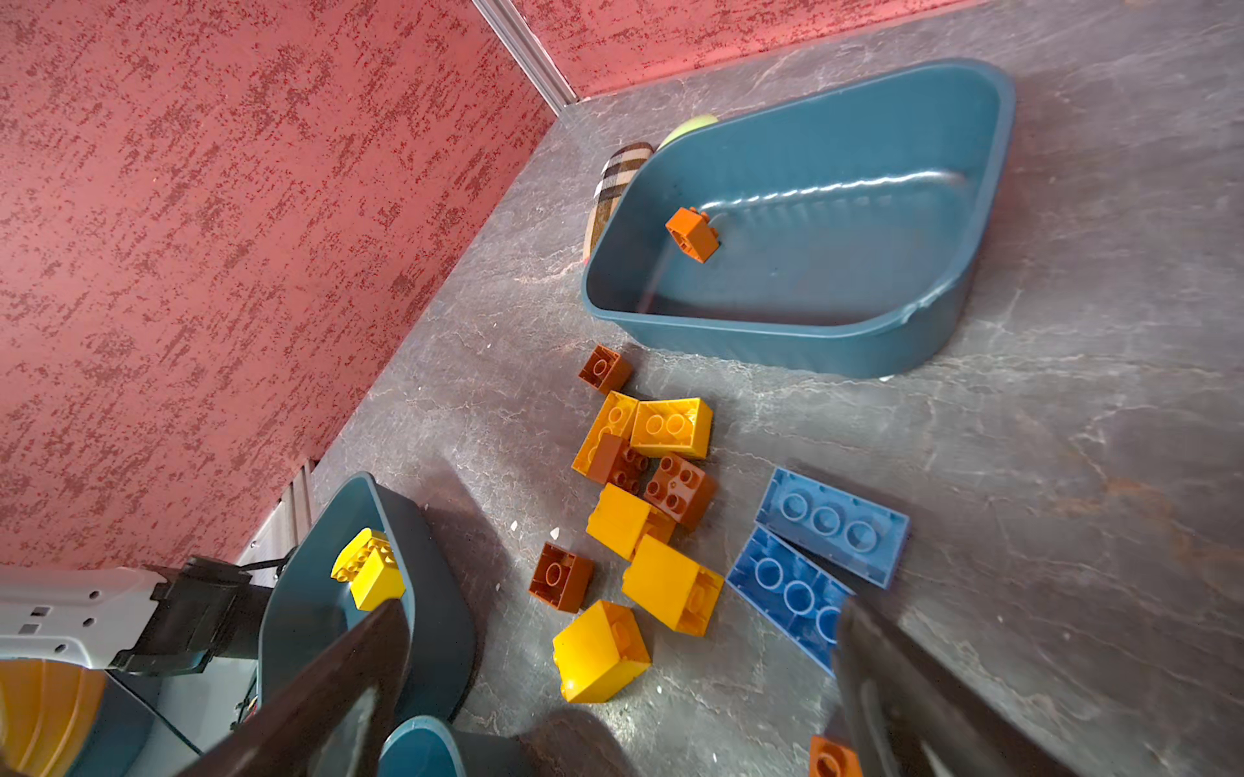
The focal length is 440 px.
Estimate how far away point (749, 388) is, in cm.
28.6
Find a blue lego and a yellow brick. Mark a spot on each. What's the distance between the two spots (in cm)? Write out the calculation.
Blue lego: pixel (775, 578), depth ≈ 21.2 cm
Yellow brick: pixel (671, 586), depth ≈ 22.3 cm
Gap across the image ≈ 5.0 cm
Depth gap = 22.3 - 21.2 = 1.1 cm
Total distance = √(gap across the image² + depth gap²) = √(5.0² + 1.1²) = 5.1 cm
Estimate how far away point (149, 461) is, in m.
0.61
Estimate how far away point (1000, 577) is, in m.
0.18
